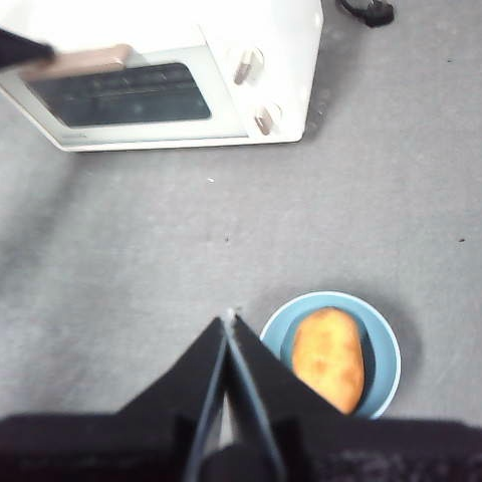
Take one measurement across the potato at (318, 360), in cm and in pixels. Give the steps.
Real size ~ 6.0 cm
Edges: (292, 360), (363, 360)
Apparent size = 363 - 292 = 71 px
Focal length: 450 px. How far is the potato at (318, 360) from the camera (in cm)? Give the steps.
Distance = focal length * real size / apparent size = 450 * 6.0 / 71 = 38.0 cm
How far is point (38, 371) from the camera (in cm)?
53.7
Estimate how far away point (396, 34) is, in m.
0.595
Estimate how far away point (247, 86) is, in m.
0.466
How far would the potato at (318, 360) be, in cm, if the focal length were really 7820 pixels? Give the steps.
Distance = focal length * real size / apparent size = 7820 * 6.0 / 71 = 660.8 cm
